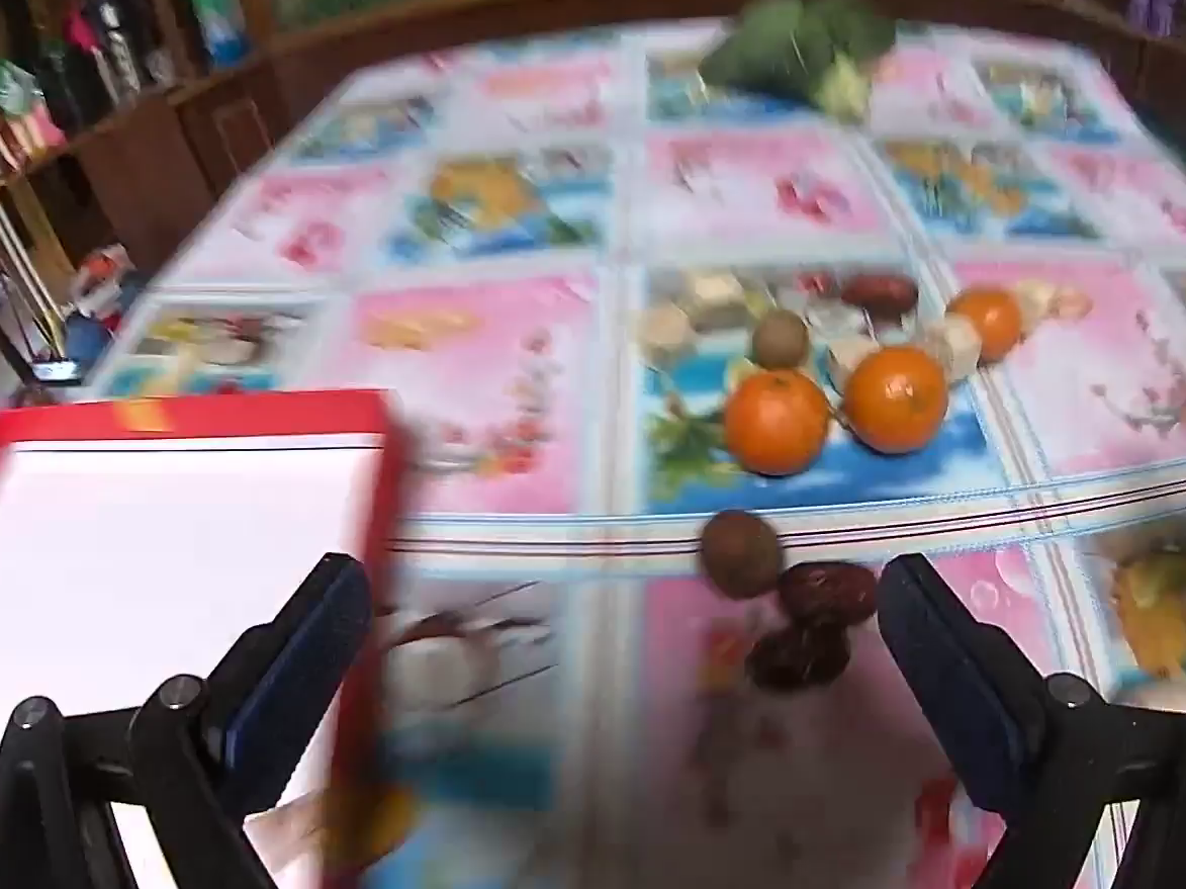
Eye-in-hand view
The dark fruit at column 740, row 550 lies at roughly 16.5 centimetres from the camera.
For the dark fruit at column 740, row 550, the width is 2.4 centimetres.
